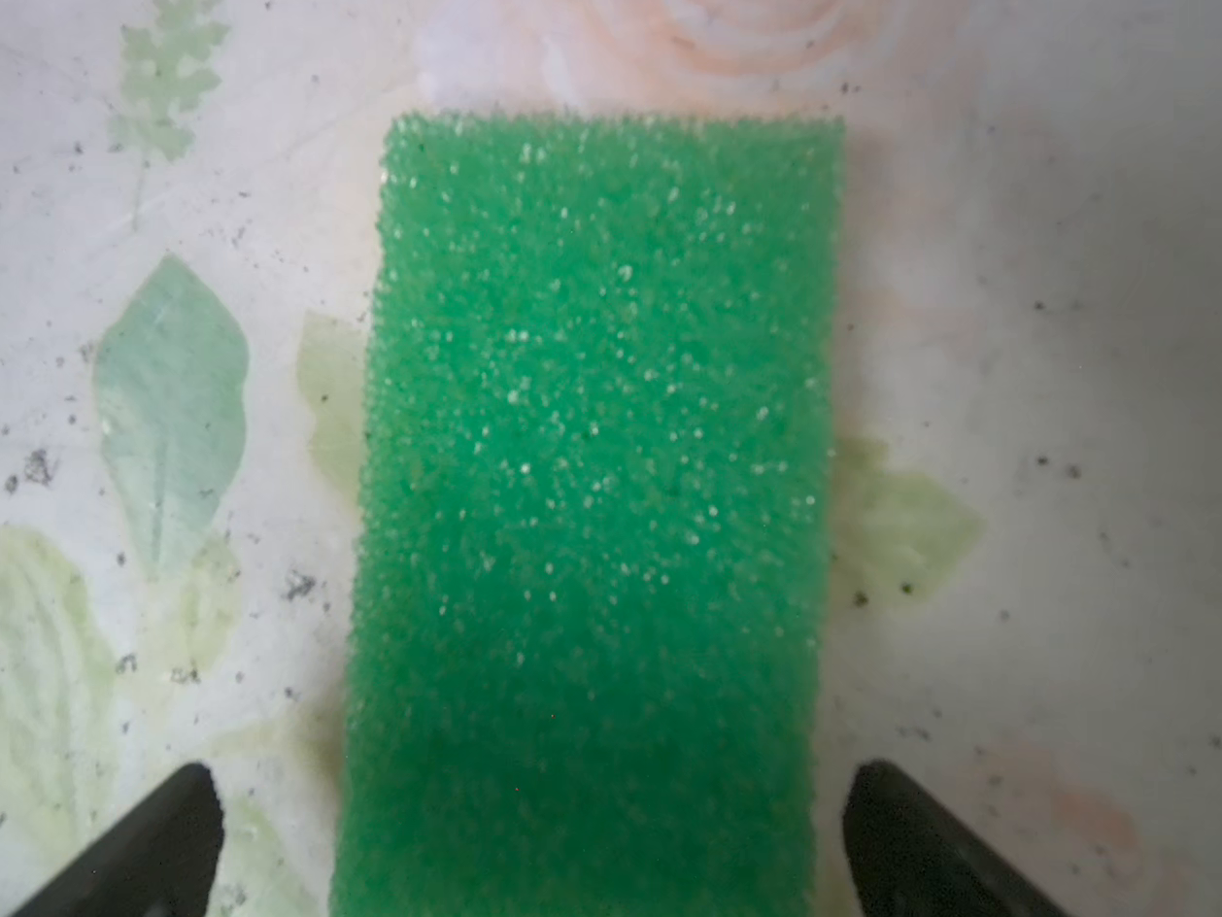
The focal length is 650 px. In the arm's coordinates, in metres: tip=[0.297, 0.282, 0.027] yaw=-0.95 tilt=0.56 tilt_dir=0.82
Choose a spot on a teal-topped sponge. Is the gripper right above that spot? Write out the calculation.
Teal-topped sponge: pixel (581, 681)
Where the gripper would land: (526, 801)
Offset right in the image: about 0.008 m
Offset up in the image: about 0.016 m
Image right, in the arm's axes = (cos(yaw), sin(yaw)) = (cos(-0.95), sin(-0.95)) = (0.582, -0.813)
Image up, in the arm's axes = (-sin(yaw), cos(yaw)) = (0.813, 0.582)
Move = offset right * image right + offset up * image up = 0.008 * (0.582, -0.813) + 0.016 * (0.813, 0.582) = (0.018, 0.003) m
Target = tip + move = (0.297, 0.282) + (0.018, 0.003) = (0.315, 0.285) m
Length of the move = sqrt(0.018^2 + 0.003^2) = 0.018 m
Lined up (within 0.02 m)? 0.018 < 0.02, so yes
